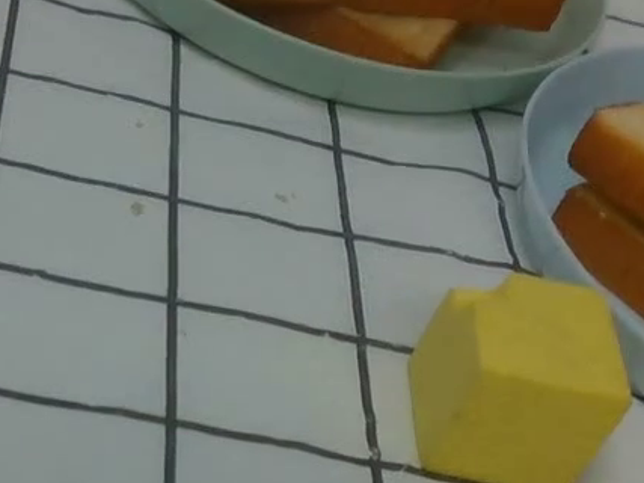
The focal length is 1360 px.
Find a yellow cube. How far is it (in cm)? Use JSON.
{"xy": [519, 381], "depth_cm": 28.3}
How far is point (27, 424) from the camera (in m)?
0.283
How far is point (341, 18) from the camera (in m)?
0.395
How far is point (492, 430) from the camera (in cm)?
29.2
